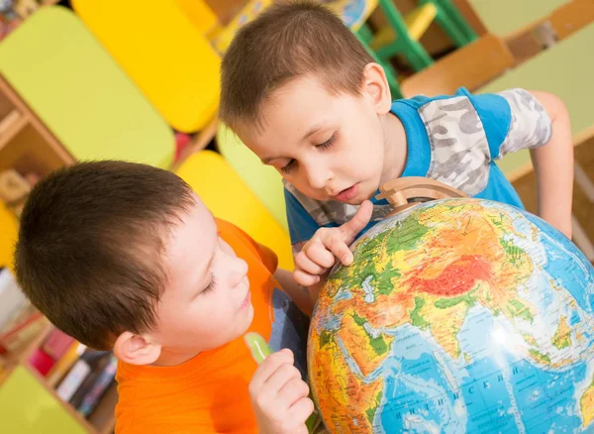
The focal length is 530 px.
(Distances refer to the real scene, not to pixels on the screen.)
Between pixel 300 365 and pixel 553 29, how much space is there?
2685 millimetres

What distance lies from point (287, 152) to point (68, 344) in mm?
1863

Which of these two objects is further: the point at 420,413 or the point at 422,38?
the point at 422,38

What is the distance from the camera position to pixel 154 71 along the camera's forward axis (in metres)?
2.72

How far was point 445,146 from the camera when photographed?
4.11ft

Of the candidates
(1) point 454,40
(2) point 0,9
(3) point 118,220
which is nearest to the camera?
(3) point 118,220

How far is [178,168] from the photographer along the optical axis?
2648 mm

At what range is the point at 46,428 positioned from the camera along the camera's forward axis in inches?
86.9

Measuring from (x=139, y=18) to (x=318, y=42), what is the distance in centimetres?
194

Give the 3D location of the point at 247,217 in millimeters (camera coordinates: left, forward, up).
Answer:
(258, 2795, -3)

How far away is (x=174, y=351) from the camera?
40.4 inches

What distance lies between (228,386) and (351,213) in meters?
0.54

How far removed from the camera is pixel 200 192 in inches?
102

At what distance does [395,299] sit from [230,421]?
496mm

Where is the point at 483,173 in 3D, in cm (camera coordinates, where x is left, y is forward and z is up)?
(-46, 130, 11)

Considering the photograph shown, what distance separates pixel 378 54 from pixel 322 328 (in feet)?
11.1

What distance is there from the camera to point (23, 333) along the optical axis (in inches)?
91.4

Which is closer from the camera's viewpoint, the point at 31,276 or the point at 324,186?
the point at 31,276

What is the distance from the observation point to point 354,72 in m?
1.16

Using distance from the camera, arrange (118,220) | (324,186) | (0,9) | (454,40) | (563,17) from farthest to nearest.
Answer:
(454,40) > (563,17) > (0,9) > (324,186) > (118,220)

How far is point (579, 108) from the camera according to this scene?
233cm

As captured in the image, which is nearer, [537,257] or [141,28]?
[537,257]

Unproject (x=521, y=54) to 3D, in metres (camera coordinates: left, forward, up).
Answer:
(-1.46, 3.44, 1.06)
